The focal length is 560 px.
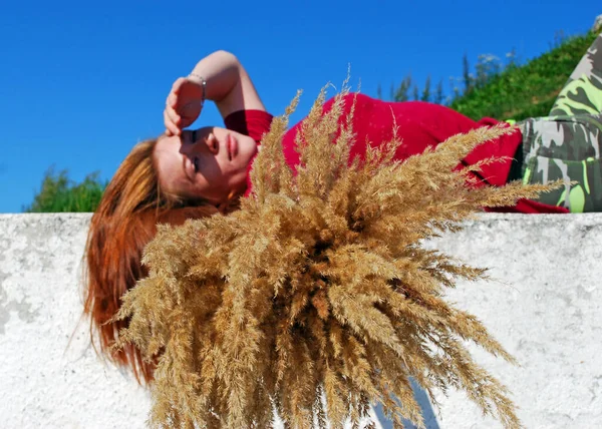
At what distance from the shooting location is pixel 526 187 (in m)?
1.28

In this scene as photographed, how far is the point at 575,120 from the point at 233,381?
2134 millimetres

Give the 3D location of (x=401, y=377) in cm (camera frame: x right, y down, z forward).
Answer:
(23, 37, 125)

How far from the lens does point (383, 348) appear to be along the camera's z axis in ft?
3.99

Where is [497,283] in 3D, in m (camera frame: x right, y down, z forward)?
(0.70, 0.25, 2.00)

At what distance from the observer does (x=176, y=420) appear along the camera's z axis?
127cm

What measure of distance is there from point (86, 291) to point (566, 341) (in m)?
1.74

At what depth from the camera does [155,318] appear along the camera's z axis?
120 cm

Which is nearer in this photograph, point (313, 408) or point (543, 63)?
point (313, 408)

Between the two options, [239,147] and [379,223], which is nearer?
[379,223]

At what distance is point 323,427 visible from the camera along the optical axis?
1364mm

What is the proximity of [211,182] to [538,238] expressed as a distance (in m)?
1.22

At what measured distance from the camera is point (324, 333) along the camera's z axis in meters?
1.25

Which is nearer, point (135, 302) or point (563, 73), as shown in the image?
point (135, 302)

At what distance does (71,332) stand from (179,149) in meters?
0.79

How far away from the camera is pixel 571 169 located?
7.88 feet

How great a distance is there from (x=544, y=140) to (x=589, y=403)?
113 centimetres

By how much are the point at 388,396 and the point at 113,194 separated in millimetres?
1344

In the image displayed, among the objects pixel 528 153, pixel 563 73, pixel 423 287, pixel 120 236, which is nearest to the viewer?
pixel 423 287

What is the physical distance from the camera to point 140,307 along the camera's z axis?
119 centimetres

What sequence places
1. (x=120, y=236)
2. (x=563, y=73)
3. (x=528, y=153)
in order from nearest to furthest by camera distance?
(x=120, y=236) < (x=528, y=153) < (x=563, y=73)

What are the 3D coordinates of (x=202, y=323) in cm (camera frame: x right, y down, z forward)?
(-23, 25, 130)

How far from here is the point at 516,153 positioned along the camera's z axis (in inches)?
96.7
